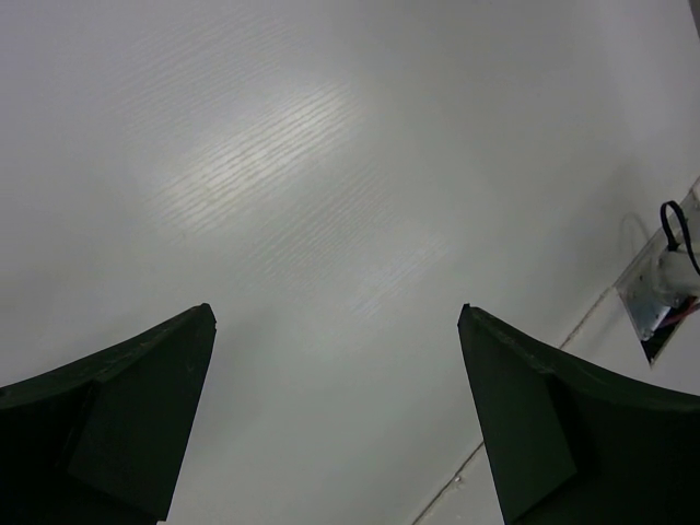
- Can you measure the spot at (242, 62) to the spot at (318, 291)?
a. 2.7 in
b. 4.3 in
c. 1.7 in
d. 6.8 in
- d.
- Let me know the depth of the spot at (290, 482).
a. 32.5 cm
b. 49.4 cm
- a.
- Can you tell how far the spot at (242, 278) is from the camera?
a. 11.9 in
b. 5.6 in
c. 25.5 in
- a.
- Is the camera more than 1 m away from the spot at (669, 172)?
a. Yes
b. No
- b.
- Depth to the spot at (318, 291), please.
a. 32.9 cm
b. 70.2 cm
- a.
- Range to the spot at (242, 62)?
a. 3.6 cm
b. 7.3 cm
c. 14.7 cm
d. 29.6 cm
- d.
